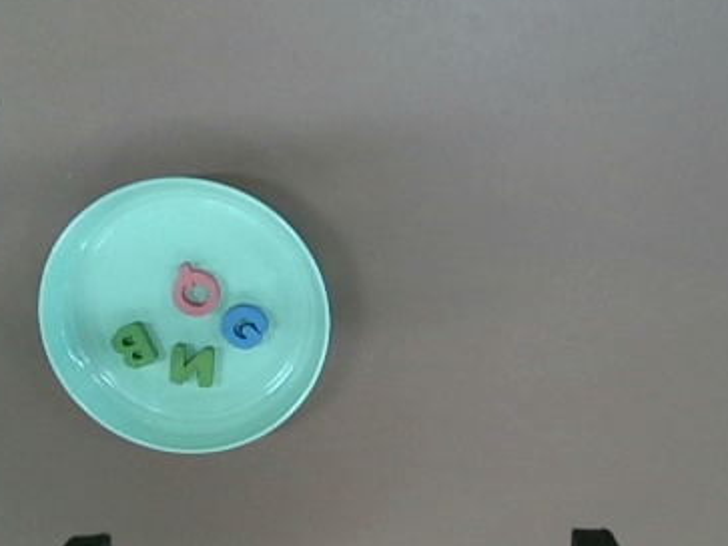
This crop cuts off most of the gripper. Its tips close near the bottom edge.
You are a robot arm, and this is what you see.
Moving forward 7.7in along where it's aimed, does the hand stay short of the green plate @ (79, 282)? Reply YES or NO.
YES
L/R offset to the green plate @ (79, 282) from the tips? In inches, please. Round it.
left by 8in
